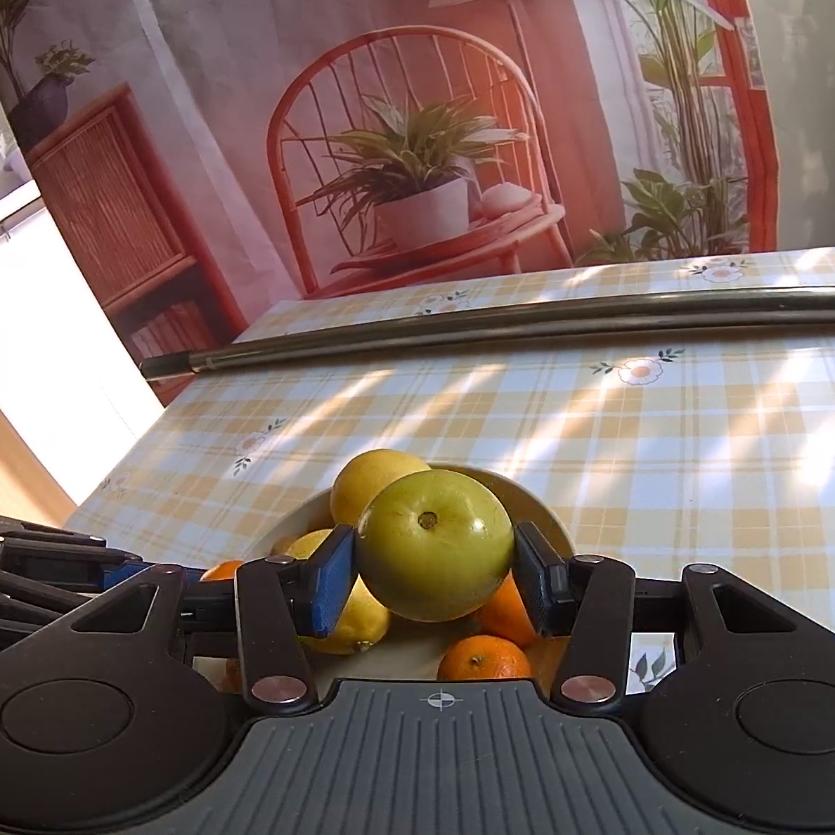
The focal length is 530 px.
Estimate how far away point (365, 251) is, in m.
0.75
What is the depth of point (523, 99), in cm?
66.8
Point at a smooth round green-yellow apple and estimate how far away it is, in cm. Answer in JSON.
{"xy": [435, 554], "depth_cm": 12.6}
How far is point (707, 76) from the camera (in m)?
0.68
